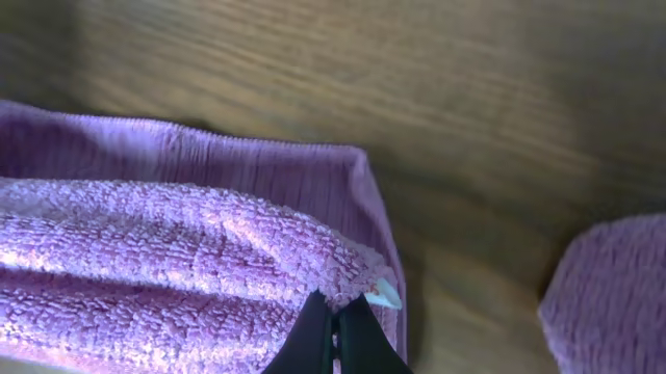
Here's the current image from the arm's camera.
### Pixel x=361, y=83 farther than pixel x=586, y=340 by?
~2.2 inches

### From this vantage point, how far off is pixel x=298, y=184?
~6.5 inches

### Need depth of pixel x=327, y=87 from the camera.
~6.8 inches

